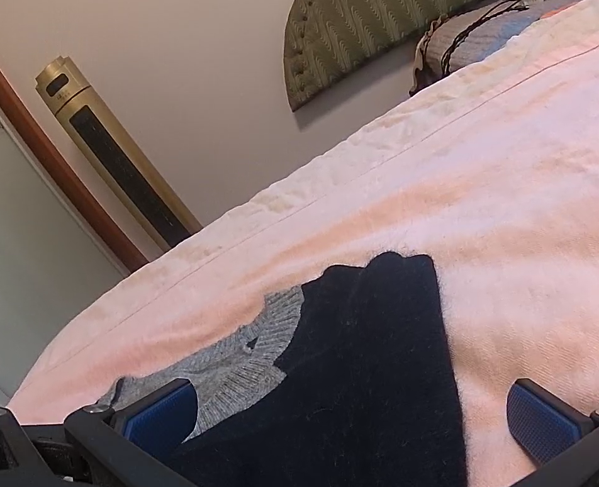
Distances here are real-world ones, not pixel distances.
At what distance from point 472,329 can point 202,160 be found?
4.393ft

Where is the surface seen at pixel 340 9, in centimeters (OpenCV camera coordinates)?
(9.4, -63.5, 116.4)

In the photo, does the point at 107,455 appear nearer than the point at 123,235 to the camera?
Yes

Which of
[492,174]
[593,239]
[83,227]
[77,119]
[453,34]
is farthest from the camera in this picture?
[83,227]

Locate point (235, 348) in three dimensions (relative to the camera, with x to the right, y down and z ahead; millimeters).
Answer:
(-39, 62, 277)

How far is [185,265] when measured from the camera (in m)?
0.53

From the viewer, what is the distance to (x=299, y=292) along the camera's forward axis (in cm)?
27.8

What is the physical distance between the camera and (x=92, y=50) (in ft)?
4.27

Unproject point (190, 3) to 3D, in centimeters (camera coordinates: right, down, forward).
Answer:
(-33.3, -69.9, 122.4)

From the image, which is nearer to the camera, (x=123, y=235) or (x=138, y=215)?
(x=138, y=215)

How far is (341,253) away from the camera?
0.945ft

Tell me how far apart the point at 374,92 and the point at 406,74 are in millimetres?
105

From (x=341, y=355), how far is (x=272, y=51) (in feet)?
4.01

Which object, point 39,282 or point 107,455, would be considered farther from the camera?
point 39,282

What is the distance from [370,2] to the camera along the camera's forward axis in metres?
1.15

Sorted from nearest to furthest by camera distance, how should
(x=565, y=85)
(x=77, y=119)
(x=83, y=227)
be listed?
(x=565, y=85) → (x=77, y=119) → (x=83, y=227)

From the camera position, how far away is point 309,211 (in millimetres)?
406

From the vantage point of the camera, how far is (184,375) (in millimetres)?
291

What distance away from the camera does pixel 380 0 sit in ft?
3.73

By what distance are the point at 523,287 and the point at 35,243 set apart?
56.24 inches

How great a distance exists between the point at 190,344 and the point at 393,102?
1126mm

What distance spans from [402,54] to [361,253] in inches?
44.14

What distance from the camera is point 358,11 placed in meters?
1.16
